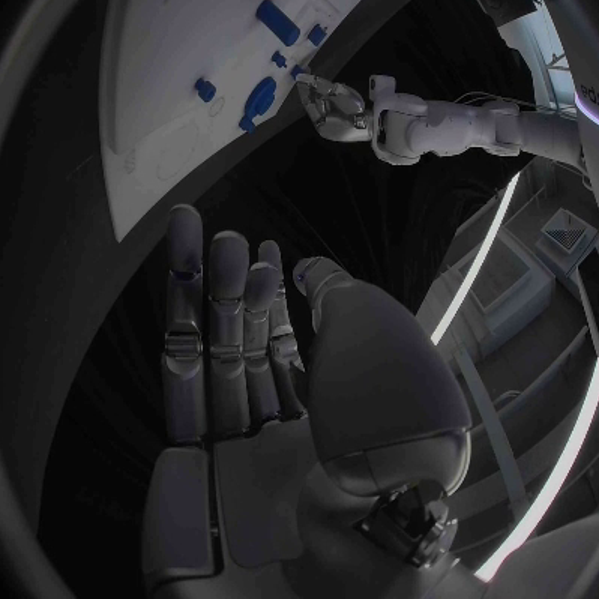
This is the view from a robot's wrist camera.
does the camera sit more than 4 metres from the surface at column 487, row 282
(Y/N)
N
